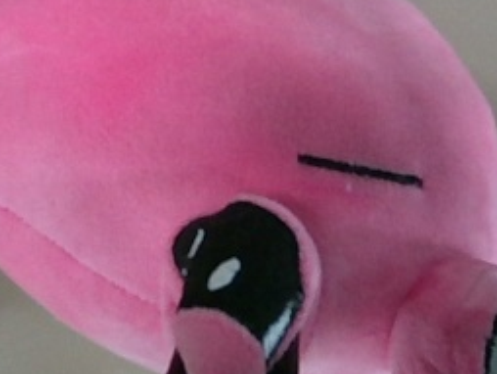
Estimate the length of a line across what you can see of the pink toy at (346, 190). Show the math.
Physical size ~ 12.1 cm
Edges: (128, 357), (478, 90)
Size in pixels = sqrt((478 - 128)**2 + (357 - 90)**2) = 440 px
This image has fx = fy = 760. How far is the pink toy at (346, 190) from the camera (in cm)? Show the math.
Distance = focal length * physical size / size in pixels = 760 * 12.1 / 440 = 20.9 cm
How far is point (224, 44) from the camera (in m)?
0.20
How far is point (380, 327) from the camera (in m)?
0.19
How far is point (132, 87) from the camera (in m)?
0.20
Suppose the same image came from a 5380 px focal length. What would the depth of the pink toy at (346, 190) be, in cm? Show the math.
Distance = focal length * physical size / size in pixels = 5380 * 12.1 / 440 = 147.9 cm
